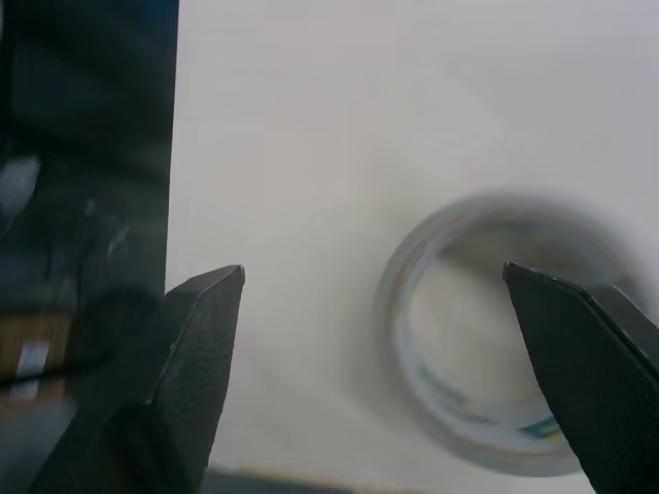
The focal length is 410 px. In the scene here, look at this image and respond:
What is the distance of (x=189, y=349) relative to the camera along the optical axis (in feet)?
0.218

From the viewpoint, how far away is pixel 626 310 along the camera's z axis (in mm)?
68

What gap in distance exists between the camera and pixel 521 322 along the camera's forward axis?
9.5 cm

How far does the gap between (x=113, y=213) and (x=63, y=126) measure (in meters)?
0.231

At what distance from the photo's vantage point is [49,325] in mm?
869

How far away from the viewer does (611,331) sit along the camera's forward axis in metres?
0.066

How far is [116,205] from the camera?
856mm

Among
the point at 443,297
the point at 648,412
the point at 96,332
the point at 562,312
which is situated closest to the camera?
the point at 648,412

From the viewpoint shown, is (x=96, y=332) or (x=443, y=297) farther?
(x=96, y=332)

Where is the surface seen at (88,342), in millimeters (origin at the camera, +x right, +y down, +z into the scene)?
(-510, 199, 849)

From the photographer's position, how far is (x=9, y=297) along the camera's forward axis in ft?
2.903

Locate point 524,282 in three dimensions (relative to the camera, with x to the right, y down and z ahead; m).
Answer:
(0.046, 0.008, 0.096)

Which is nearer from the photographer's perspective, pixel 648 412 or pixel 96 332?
pixel 648 412

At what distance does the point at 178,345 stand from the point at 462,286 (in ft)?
0.389

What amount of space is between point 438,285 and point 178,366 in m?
0.116

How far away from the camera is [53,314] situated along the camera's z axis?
2.854 feet

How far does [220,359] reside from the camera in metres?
0.083

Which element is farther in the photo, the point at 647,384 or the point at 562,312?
the point at 562,312

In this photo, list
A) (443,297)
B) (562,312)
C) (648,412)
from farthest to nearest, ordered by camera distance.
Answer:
1. (443,297)
2. (562,312)
3. (648,412)

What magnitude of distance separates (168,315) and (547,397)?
7.6 centimetres

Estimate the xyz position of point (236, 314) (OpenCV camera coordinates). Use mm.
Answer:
(-22, 16, 97)

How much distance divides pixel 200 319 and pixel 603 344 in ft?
0.225
